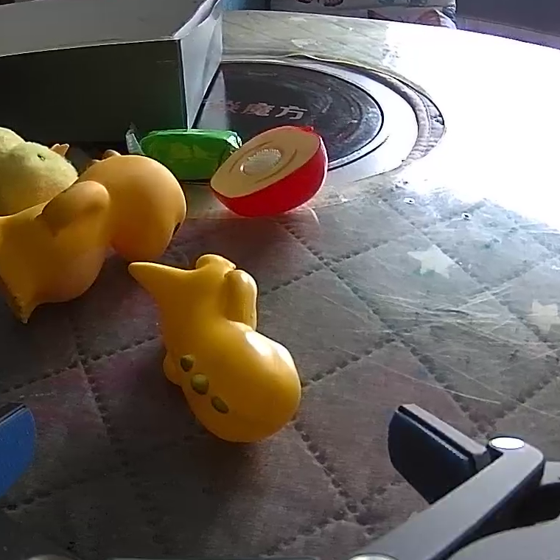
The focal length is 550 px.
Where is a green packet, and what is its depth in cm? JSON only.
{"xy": [185, 150], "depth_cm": 28.4}
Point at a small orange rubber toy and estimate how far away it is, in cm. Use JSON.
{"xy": [227, 356], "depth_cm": 14.9}
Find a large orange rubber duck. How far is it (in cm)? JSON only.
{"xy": [71, 238], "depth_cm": 19.8}
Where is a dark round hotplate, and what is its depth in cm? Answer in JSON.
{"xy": [323, 112], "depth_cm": 36.6}
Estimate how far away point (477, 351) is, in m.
0.182
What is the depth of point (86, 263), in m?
0.205
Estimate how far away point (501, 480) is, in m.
0.073
